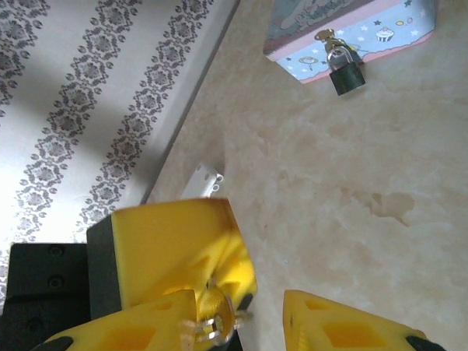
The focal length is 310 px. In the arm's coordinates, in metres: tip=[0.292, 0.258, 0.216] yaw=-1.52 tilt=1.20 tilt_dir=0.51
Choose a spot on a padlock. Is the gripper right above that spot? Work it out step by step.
Padlock: pixel (347, 78)
Where the gripper would land: (456, 341)
Gap right in the picture ≈ -0.013 m
Gap up in the picture ≈ 0.261 m
Picture right, in the arm's axes = (cos(yaw), sin(yaw)) = (cos(-1.52), sin(-1.52)) = (0.051, -0.999)
Picture up, in the arm's axes = (-sin(yaw), cos(yaw)) = (0.999, 0.051)
Move = gap right × picture right + gap up × picture up = -0.013 × (0.051, -0.999) + 0.261 × (0.999, 0.051) = (0.260, 0.026) m
Goal = tip + move = (0.292, 0.258) + (0.260, 0.026) = (0.552, 0.284) m
Length of the move = √(0.260² + 0.026²) = 0.261 m
Lined up (within 0.02 m)? 0.261 ≥ 0.02, so no
